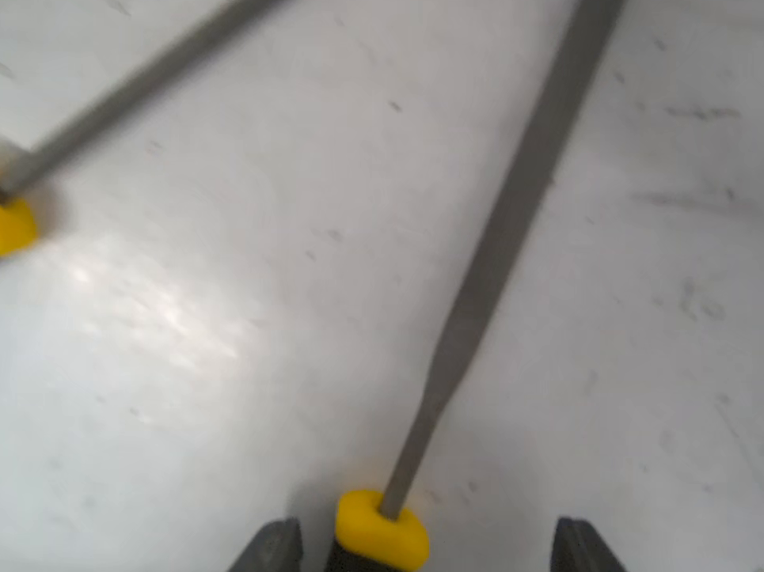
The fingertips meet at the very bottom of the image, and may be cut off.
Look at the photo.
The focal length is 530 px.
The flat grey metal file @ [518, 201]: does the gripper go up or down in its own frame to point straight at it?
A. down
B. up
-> B. up
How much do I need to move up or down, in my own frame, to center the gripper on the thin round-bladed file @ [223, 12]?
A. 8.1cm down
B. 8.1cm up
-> B. 8.1cm up
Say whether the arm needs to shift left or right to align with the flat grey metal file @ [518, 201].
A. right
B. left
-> A. right
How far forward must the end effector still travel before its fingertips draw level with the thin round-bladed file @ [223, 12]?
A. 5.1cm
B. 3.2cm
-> B. 3.2cm
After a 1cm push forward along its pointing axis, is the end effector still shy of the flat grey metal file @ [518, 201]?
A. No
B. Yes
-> B. Yes
